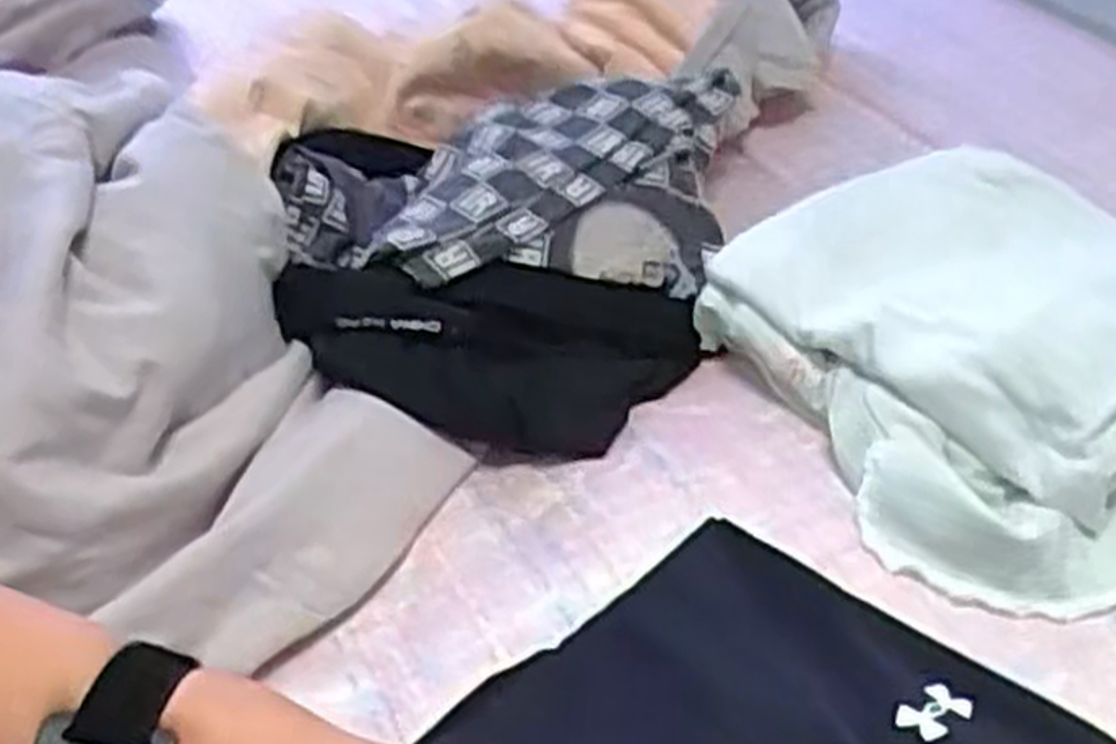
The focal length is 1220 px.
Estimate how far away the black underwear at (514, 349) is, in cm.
72.0
